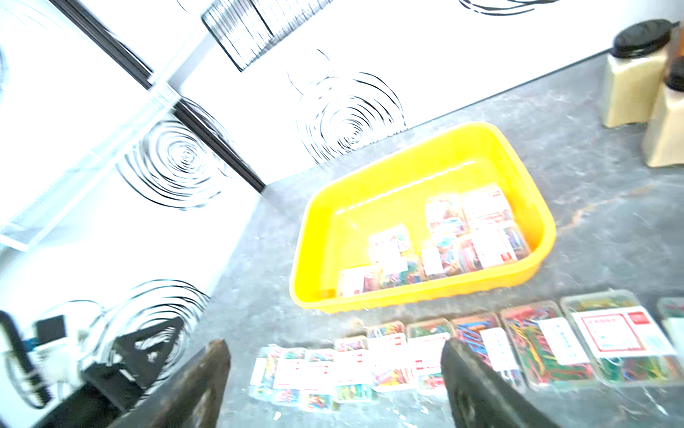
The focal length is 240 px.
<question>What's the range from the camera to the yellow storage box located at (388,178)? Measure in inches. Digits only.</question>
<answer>18.3</answer>
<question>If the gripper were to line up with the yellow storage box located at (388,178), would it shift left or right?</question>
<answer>right</answer>
